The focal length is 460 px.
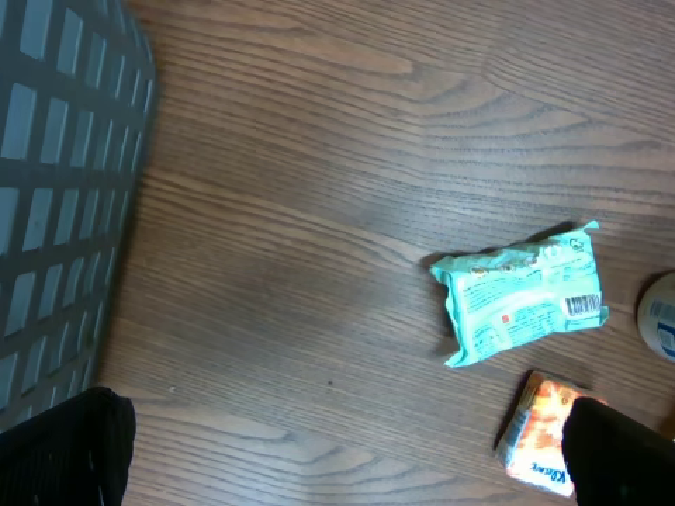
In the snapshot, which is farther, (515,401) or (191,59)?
(515,401)

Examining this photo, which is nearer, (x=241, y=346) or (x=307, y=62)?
(x=307, y=62)

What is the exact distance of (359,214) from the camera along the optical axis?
329 millimetres

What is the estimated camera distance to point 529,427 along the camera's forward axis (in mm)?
319

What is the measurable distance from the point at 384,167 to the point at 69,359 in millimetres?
231

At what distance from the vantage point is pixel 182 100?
32.1 centimetres

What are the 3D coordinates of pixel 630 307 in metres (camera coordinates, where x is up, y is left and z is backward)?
(-0.041, -0.220, -0.336)

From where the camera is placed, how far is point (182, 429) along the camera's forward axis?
0.346 m

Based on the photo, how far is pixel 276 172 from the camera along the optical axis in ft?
1.069

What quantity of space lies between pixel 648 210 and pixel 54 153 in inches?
14.70

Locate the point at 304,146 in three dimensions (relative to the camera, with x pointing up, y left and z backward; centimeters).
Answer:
(7.5, 2.3, -32.4)

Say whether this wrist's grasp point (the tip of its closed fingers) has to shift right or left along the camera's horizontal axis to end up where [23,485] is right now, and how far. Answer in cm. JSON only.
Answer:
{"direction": "left", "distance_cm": 4.8}

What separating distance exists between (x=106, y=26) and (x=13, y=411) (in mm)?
181

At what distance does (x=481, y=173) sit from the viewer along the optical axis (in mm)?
326

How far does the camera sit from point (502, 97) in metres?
0.321

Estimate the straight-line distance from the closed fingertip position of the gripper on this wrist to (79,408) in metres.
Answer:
0.050

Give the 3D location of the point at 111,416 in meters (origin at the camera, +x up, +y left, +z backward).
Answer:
(-0.033, 0.046, -0.094)

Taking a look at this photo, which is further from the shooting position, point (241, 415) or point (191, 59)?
point (241, 415)

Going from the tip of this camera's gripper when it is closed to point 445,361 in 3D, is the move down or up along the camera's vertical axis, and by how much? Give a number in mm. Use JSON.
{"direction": "down", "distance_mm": 48}

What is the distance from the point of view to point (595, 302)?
0.314 metres

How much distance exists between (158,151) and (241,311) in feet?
0.421

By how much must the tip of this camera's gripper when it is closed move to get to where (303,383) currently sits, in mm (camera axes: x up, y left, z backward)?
(-63, 27, -247)

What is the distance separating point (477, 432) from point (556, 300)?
118mm

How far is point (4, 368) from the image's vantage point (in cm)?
19.3

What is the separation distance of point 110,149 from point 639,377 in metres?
0.395
